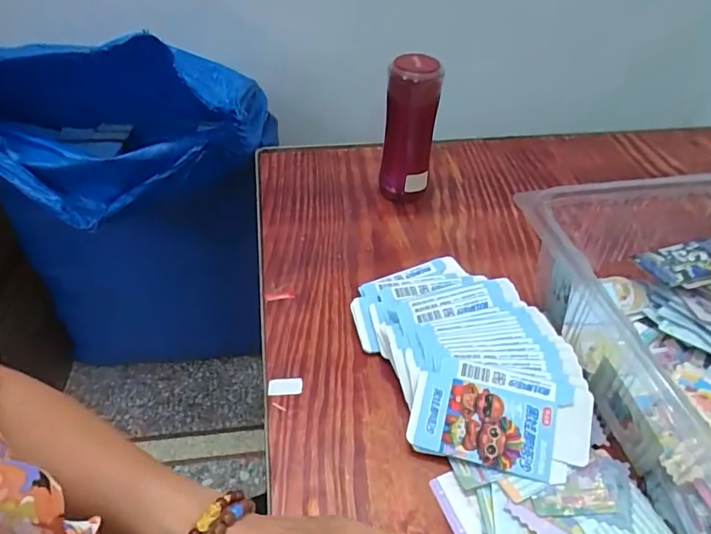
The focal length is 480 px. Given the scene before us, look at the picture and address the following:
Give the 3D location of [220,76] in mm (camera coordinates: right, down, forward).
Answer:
(-211, -297, 753)

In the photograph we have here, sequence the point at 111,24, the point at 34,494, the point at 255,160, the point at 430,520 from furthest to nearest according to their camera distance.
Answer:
1. the point at 111,24
2. the point at 255,160
3. the point at 430,520
4. the point at 34,494

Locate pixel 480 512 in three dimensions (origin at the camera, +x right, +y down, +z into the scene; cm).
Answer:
(10.1, 19.7, 38.7)

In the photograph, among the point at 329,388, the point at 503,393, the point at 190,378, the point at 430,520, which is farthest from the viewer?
the point at 190,378

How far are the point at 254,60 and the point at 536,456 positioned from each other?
2.454 feet

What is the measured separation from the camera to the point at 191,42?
0.872m

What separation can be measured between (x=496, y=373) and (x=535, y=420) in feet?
0.163

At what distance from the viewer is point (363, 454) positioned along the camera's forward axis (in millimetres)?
420

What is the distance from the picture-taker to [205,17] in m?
0.768

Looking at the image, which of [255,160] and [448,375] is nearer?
[448,375]

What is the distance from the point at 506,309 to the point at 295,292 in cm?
23.5

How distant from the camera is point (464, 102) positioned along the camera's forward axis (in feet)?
2.446

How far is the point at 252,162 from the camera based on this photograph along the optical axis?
30.08 inches

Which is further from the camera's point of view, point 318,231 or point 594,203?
point 318,231

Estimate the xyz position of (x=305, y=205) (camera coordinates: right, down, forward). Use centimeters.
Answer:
(-7.0, -8.7, 68.3)

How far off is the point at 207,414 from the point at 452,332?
2.847 feet

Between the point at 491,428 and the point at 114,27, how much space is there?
0.925 m

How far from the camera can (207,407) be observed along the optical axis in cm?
116.6

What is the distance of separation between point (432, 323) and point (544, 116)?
0.503 meters

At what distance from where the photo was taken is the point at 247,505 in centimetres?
31.1

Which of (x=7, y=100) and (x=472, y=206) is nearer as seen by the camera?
(x=472, y=206)

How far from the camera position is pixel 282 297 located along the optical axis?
55.9 centimetres

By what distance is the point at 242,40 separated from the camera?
783 millimetres
